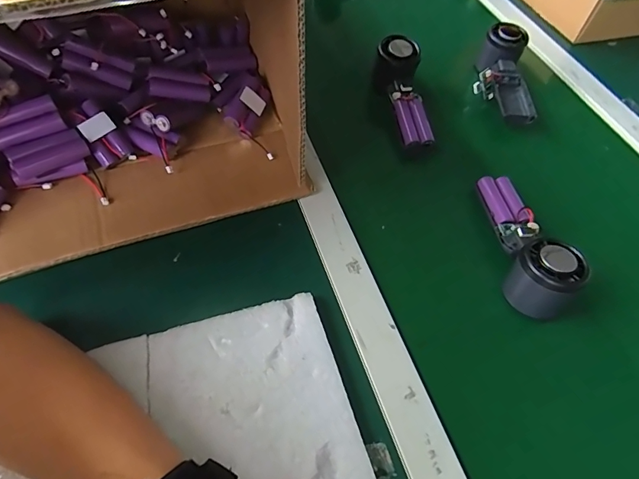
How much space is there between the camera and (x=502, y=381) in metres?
0.584

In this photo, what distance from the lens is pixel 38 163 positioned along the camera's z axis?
1.271 feet

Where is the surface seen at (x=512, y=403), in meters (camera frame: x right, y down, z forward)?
(0.267, 0.226, 0.565)

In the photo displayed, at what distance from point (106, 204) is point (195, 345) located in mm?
178

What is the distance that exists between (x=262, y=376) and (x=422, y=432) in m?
0.131

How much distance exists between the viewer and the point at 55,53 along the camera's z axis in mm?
416

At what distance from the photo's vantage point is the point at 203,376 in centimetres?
31.8

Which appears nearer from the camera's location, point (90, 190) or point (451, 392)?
point (90, 190)

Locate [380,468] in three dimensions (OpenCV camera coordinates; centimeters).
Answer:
(4.5, 16.8, 30.1)

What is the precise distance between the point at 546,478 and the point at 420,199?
0.380m

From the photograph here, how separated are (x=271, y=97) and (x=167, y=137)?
0.131 m

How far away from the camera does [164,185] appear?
421 mm

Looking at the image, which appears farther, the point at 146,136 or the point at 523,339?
the point at 523,339

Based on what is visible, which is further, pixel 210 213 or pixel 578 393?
pixel 578 393

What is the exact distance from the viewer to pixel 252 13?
0.494 metres

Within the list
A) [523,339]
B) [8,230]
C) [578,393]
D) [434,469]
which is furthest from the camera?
[523,339]

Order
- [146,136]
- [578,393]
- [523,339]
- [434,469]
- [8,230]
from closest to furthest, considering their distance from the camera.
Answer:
1. [434,469]
2. [8,230]
3. [146,136]
4. [578,393]
5. [523,339]

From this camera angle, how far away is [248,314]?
35.1 centimetres

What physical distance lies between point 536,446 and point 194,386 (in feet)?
1.475

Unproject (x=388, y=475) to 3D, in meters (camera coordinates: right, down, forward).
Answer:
(0.050, 0.172, 0.298)

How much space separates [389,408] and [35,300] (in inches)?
12.52

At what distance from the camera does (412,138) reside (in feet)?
1.562

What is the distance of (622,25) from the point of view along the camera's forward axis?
25.47 inches
